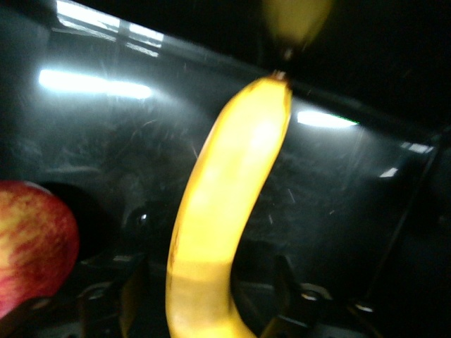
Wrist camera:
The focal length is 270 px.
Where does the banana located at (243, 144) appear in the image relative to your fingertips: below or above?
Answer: In the image, the banana located at (243, 144) is above the fingertips.
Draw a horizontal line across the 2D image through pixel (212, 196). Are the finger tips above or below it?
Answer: The finger tips appear below pixel (212, 196) in the 2D image.
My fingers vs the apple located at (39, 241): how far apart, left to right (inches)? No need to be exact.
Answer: 3 in left, more or less.
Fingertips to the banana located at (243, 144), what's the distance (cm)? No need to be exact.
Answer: About 9 cm straight-line.
